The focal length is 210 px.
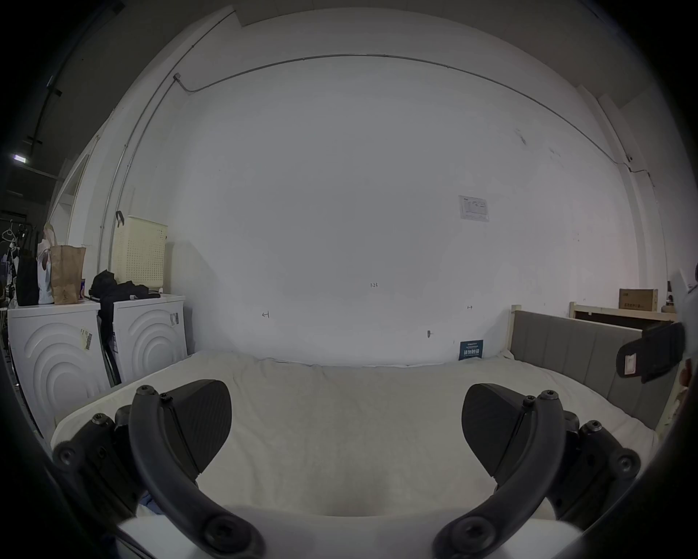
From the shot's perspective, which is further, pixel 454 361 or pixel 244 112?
pixel 244 112

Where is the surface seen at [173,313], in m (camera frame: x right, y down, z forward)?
(-1.101, 0.204, 0.986)

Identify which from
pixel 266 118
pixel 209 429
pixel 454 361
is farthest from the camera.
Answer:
pixel 266 118

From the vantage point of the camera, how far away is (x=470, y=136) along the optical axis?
3.782ft

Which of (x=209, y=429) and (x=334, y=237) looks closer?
(x=209, y=429)

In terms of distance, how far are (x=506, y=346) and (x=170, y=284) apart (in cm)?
247.6

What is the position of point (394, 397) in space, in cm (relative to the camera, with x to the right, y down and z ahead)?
(18.2, 47.3, 73.7)

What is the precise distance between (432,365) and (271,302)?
101.5 centimetres

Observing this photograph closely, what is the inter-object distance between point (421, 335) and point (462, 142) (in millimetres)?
1405

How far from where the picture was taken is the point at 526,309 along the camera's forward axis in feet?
3.678

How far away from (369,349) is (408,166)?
1.161 meters

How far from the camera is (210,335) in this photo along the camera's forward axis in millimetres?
1200

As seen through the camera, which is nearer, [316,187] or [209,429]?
[209,429]

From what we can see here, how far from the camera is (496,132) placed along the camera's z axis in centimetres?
114.2

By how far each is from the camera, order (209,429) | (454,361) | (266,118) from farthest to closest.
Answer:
(266,118), (454,361), (209,429)

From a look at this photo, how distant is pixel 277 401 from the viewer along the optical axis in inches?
26.32

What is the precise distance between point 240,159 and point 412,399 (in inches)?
70.31

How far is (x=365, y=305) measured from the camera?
45.90 inches

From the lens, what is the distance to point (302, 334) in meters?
1.173

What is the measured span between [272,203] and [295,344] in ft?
2.912

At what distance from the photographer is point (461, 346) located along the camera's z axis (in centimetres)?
113.6

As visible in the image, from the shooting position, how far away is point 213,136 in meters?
1.230

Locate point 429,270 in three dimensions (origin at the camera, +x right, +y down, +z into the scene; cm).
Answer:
(47.0, -5.7, 115.7)
